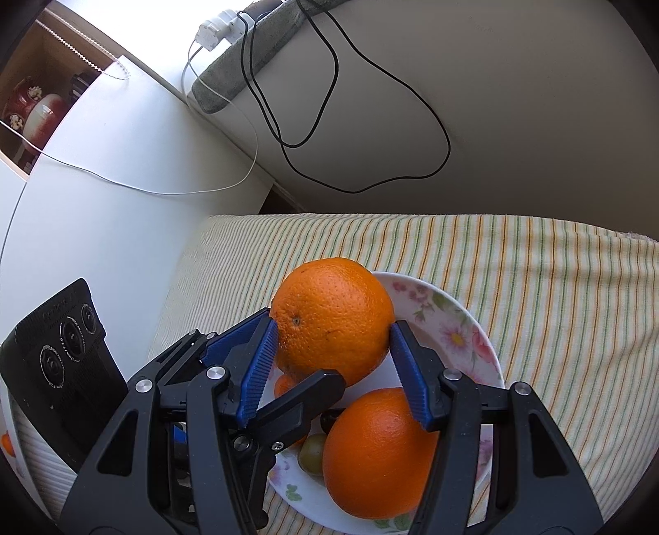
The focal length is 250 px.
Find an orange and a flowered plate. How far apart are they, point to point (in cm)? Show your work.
Orange: pixel (333, 312), depth ≈ 10.8 cm
Flowered plate: pixel (440, 322), depth ≈ 12.7 cm
Difference across the image ≈ 6.0 cm
Depth difference = 12.7 − 10.8 = 1.9 cm
Distance = √(difference across the image² + depth difference²) = √(6.0² + 1.9²) = 6.3 cm
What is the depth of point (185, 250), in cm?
44.7
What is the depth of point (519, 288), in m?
0.126
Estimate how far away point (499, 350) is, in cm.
12.0
